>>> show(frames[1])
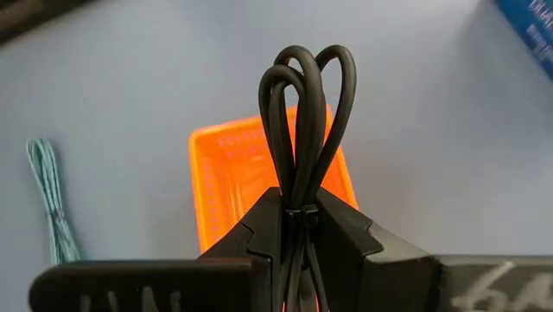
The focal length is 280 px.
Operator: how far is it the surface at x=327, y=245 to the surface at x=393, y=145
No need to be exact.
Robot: 0.19 m
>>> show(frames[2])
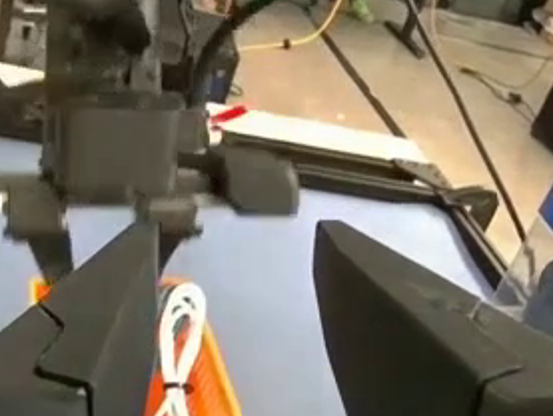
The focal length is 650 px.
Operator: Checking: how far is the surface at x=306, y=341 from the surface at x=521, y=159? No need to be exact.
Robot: 2.86 m
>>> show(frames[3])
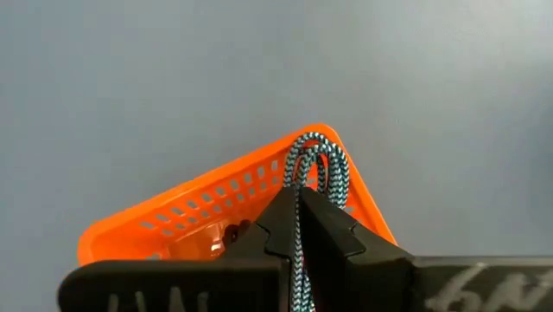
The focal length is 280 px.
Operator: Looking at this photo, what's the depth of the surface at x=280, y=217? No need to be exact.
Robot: 0.08 m
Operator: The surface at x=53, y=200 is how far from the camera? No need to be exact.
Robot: 0.15 m
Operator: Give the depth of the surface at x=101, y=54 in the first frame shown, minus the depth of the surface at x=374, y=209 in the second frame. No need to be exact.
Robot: -0.40 m
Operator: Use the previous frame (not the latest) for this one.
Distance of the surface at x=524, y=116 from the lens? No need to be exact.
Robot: 3.66 m
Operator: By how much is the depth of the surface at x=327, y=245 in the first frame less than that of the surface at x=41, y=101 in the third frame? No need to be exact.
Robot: 0.08 m
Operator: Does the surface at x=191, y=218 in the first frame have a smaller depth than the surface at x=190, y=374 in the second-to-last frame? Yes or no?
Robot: yes
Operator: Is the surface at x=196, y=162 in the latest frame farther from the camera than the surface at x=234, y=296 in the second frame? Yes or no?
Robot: no
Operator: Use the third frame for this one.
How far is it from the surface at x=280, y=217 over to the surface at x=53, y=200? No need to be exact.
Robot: 0.15 m
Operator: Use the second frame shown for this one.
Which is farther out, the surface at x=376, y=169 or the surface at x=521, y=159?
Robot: the surface at x=521, y=159
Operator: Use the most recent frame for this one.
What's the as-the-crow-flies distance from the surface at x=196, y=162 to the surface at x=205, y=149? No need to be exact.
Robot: 0.01 m
